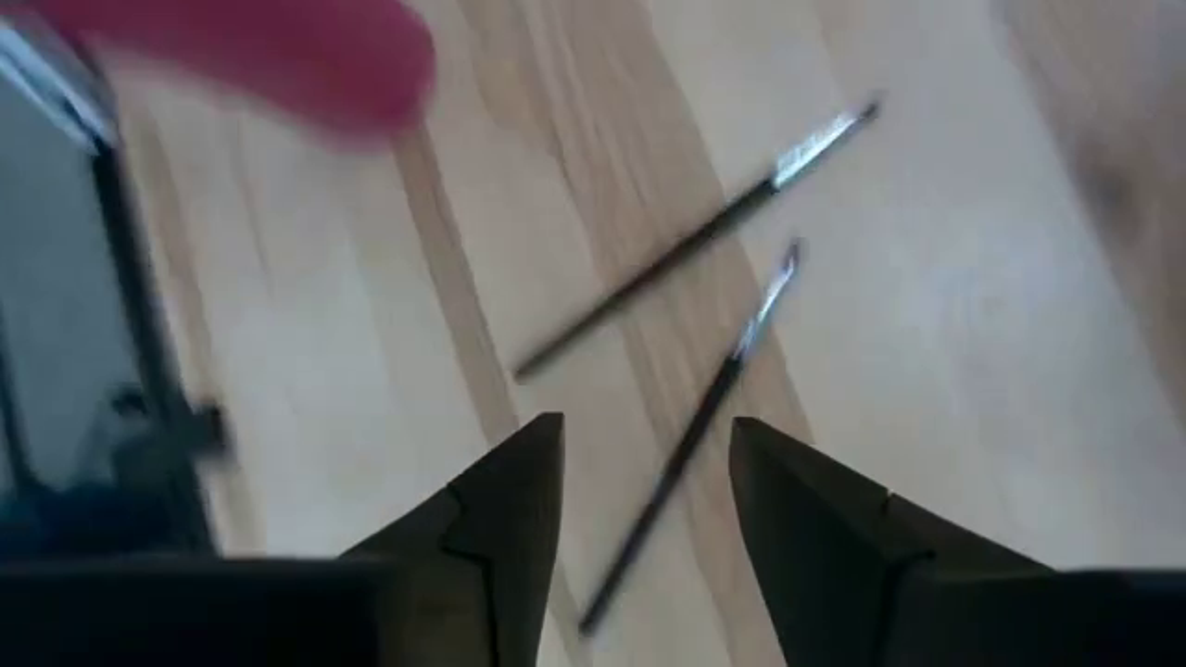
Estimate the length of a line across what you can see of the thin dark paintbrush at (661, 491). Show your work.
Physical span ≈ 14.1 cm
Edges: (582, 632), (801, 245)
Span in the image = √((801 - 582)² + (632 - 245)²) = 445 px
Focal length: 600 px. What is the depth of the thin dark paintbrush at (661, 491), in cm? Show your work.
Depth = focal length · physical span / span in the image = 600 · 14.1 / 445 = 19.0 cm
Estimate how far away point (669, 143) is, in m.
0.191
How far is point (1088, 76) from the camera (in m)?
0.160
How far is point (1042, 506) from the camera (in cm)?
16.1
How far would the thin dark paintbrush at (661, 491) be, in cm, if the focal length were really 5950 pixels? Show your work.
Depth = focal length · physical span / span in the image = 5950 · 14.1 / 445 = 188.5 cm
